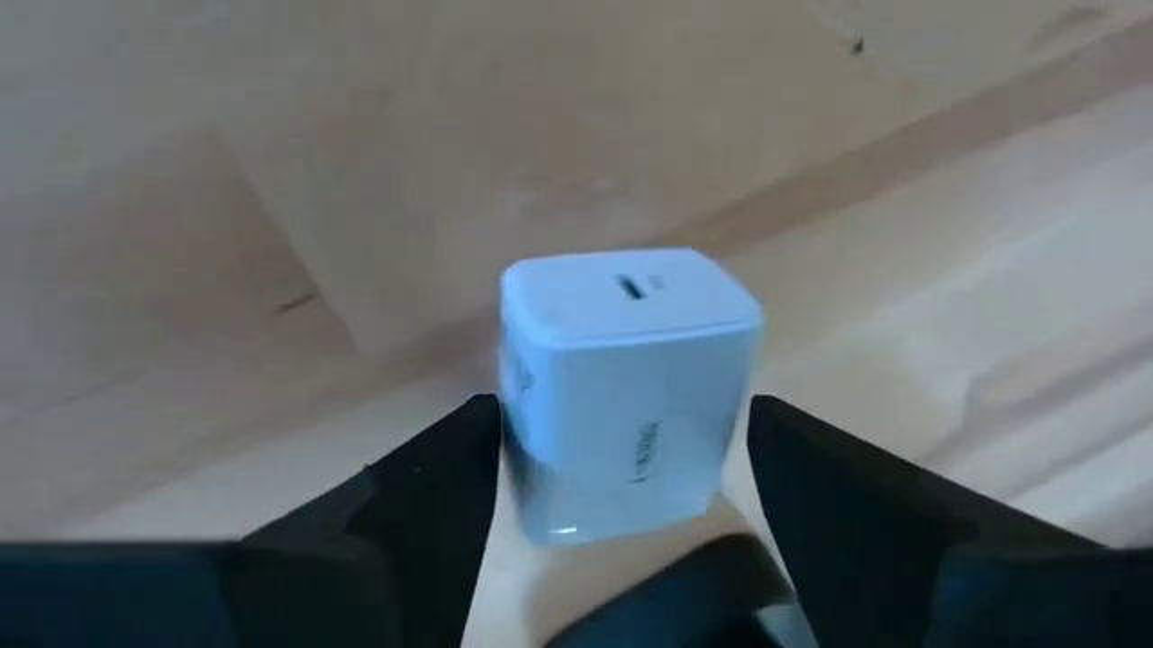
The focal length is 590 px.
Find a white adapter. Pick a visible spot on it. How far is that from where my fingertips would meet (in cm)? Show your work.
Where the fingertips would meet: at (630, 419), depth ≈ 10.9 cm
White adapter: at (631, 324), depth ≈ 8.3 cm
Ahead = object depth − fingertip depth = 8.3 − 10.9 = -2.6 cm
Right of the fingertips ≈ -0.2 cm
Down from the fingertips ≈ -1.8 cm
Straight-line distance = √(ahead² + right² + down²) = √((-2.6)² + (-0.2)² + (-1.8)²) = 3.2 cm
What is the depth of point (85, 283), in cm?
8.3
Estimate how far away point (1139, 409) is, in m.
0.232
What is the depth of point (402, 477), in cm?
7.1
